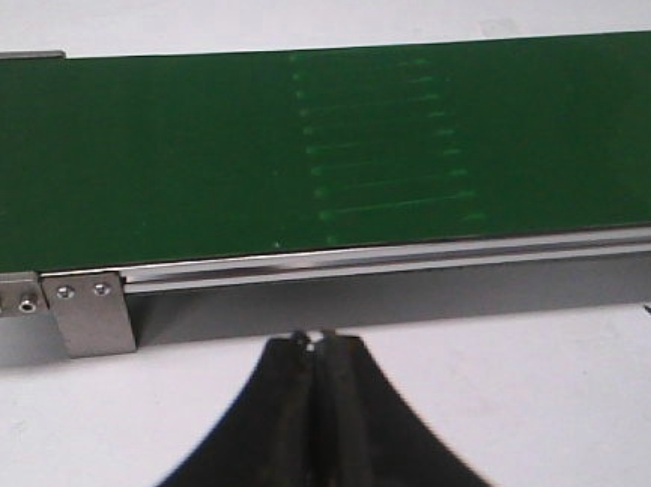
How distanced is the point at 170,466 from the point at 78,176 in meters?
0.146

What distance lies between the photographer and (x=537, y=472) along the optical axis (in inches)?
14.14

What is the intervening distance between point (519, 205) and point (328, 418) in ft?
0.946

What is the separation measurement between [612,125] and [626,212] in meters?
0.065

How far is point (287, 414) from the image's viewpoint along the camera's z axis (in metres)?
0.088

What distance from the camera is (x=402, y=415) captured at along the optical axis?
8.6cm

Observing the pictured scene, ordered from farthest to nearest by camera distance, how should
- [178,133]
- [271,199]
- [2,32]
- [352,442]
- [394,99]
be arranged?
[2,32] → [394,99] → [178,133] → [271,199] → [352,442]

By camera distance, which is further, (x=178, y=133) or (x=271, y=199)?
(x=178, y=133)

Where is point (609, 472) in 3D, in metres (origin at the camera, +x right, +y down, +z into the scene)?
(0.135, 0.109, 0.362)

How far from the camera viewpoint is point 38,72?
40.8 centimetres

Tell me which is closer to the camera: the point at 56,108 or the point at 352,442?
the point at 352,442

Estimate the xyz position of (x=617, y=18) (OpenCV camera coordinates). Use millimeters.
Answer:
(233, -180, 597)

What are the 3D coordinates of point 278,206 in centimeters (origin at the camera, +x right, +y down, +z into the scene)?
(-2.3, -1.8, 35.9)

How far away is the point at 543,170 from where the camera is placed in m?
0.385

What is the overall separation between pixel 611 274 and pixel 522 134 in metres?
0.103

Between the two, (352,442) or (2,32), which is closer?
(352,442)

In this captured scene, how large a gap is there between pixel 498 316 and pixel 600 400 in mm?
66

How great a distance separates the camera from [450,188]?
0.372 m

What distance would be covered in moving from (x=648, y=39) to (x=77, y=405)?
393mm

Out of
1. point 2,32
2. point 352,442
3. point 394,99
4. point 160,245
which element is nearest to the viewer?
point 352,442

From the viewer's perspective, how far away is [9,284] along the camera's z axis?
32.2cm

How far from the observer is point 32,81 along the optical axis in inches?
15.88

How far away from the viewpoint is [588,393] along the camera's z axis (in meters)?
0.387
